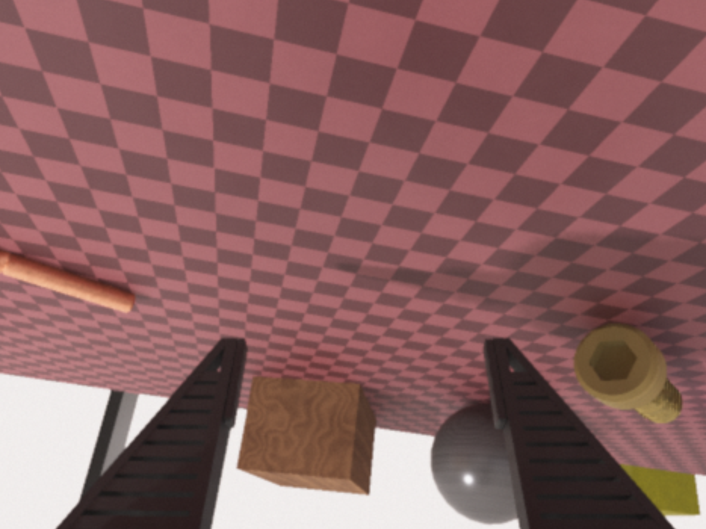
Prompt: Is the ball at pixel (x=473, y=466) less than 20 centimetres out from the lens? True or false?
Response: false

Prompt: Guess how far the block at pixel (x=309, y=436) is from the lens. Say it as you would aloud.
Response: twenty-eight centimetres

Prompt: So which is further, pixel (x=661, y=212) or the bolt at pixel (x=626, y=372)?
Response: the bolt at pixel (x=626, y=372)

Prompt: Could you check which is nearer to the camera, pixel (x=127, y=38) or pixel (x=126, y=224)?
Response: pixel (x=127, y=38)

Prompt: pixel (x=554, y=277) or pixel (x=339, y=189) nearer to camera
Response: pixel (x=339, y=189)

